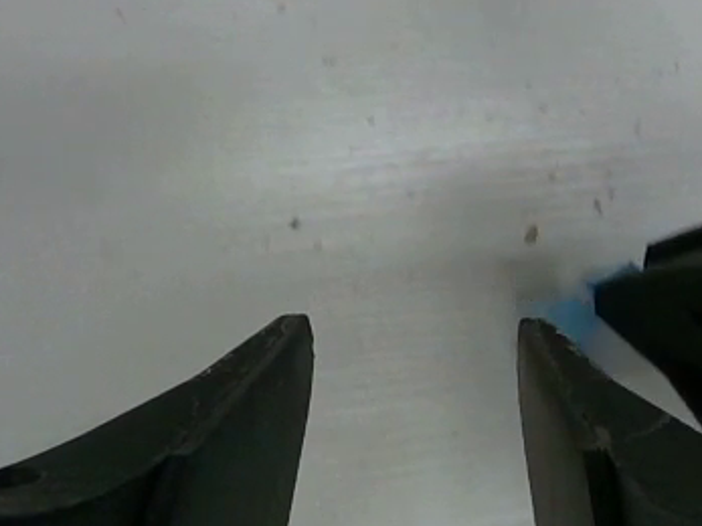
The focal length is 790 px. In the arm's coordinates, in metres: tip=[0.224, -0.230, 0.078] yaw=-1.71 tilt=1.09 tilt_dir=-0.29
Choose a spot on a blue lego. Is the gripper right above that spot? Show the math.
Blue lego: pixel (569, 302)
Spot straight below the gripper: (357, 353)
Error right in the picture ~ 0.060 m
Error up in the picture ~ 0.014 m
Picture right, in the arm's axes = (cos(yaw), sin(yaw)) = (cos(-1.71), sin(-1.71)) = (-0.139, -0.990)
Picture up, in the arm's axes = (-sin(yaw), cos(yaw)) = (0.990, -0.139)
Move = error right * picture right + error up * picture up = 0.060 * (-0.139, -0.990) + 0.014 * (0.990, -0.139) = (0.006, -0.061) m
New position = tip + move = (0.224, -0.230) + (0.006, -0.061) = (0.230, -0.291) m
Length of the move = sqrt(0.006**2 + (-0.061)**2) = 0.061 m
Lined up (within 0.02 m)? 0.061 >= 0.02, so no
